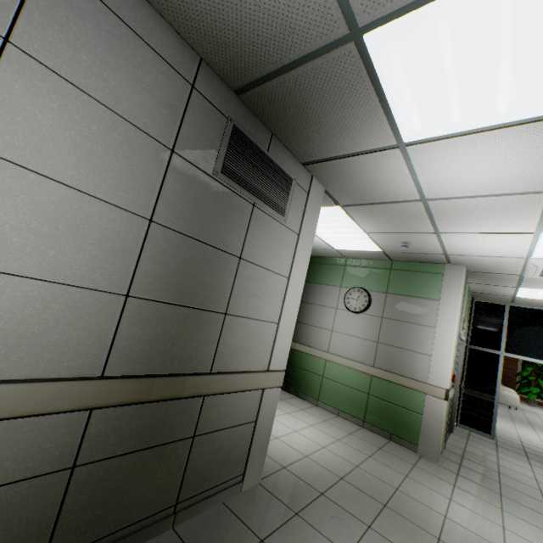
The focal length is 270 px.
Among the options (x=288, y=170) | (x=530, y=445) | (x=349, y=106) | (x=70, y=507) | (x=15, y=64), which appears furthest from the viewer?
(x=530, y=445)

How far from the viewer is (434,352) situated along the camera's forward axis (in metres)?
4.73

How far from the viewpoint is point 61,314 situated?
1406mm

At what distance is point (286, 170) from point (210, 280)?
1.37 m

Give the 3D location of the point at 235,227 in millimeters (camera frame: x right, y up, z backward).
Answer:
(-300, 363, -2258)

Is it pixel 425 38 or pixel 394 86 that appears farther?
pixel 394 86

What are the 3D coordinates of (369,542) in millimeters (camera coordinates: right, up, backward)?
(847, -2342, -2346)

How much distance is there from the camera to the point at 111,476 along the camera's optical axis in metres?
1.67

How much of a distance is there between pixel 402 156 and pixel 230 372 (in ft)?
7.84

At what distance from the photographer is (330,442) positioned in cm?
415

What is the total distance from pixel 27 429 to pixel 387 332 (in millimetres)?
5281

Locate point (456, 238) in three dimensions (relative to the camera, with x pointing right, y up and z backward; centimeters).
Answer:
(257, 46, -379)

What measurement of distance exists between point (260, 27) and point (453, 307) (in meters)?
4.96

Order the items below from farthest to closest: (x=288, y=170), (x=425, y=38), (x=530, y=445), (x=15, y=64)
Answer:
(x=530, y=445)
(x=288, y=170)
(x=425, y=38)
(x=15, y=64)

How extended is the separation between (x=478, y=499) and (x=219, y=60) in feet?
18.3

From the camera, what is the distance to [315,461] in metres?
3.49

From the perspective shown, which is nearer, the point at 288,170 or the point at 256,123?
the point at 256,123

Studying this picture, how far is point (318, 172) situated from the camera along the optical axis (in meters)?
2.94

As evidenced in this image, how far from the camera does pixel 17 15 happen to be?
3.90 feet

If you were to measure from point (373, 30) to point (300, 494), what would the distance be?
380 centimetres

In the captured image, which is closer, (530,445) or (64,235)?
(64,235)

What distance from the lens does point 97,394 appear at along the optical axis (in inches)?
60.2

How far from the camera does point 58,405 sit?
1.39 meters
